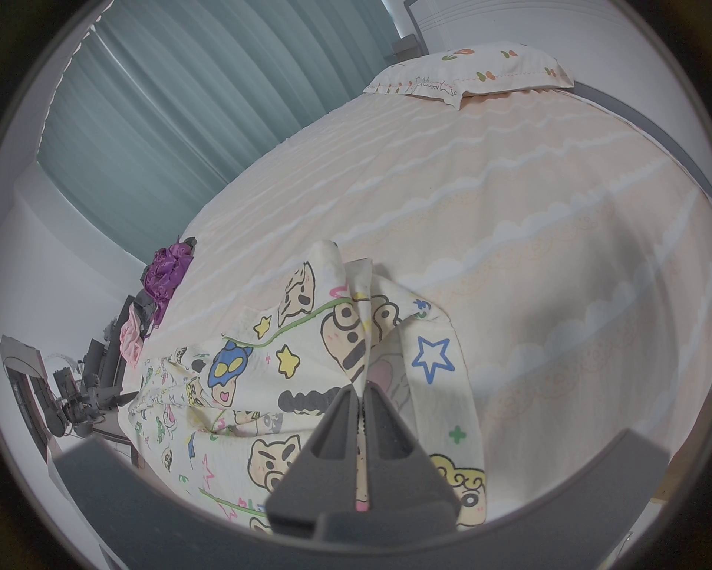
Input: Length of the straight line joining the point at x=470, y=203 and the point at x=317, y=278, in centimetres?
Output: 13.9 cm
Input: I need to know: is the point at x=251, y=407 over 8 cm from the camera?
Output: yes
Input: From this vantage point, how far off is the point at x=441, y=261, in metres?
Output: 0.129 m
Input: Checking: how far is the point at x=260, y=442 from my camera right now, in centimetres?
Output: 9.6 cm
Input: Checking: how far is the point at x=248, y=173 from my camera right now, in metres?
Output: 0.848 m
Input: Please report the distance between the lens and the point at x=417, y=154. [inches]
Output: 8.3 in
